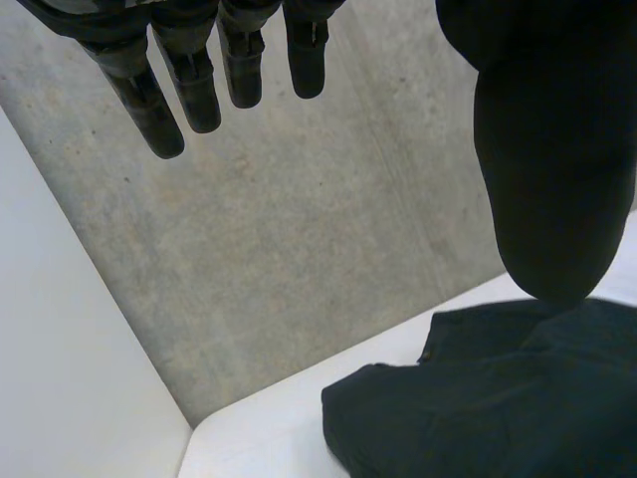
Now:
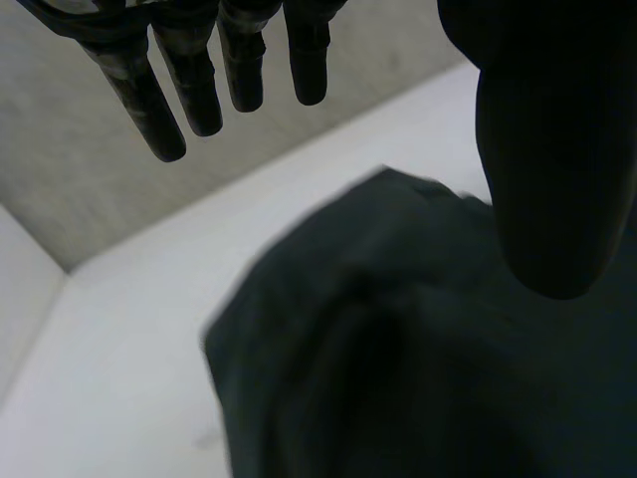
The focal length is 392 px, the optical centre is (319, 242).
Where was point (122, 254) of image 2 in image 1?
[247, 415]
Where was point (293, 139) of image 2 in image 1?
[421, 302]
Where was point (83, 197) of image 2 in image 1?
[217, 353]
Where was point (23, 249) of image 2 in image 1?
[160, 405]
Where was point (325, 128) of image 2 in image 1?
[455, 291]
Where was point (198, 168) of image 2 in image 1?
[325, 329]
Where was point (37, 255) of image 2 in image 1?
[170, 409]
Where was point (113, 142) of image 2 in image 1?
[251, 304]
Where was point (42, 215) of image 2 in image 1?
[179, 368]
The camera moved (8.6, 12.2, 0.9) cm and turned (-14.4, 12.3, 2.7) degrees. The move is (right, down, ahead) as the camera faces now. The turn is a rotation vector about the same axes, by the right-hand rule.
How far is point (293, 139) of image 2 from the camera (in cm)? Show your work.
Match in image 1: (421, 302)
Lens distortion: small
Corrected for the turn = (421, 302) rotated by (14.4, -12.3, -2.7) degrees = (334, 199)
Shift in y = 199 - 139 = 60 px
Pixels from centre = 199 - 242 = -43 px
Depth = (focal length * move down - pixels from centre * move ahead) / shift = (392 * 12.2 - (-43) * 0.9) / 60 = (4782.4 - (-38.7)) / 60 = 4821.1 / 60 = 80.4 cm
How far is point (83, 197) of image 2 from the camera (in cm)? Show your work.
Match in image 1: (217, 353)
Lens distortion: small
Corrected for the turn = (217, 353) rotated by (14.4, -12.3, -2.7) degrees = (130, 263)
Shift in y = 263 - 197 = 66 px
Pixels from centre = 263 - 242 = 21 px
Depth = (focal length * move down - pixels from centre * move ahead) / shift = (392 * 12.2 - 21 * 0.9) / 66 = (4782.4 - 18.9) / 66 = 4763.5 / 66 = 72.2 cm
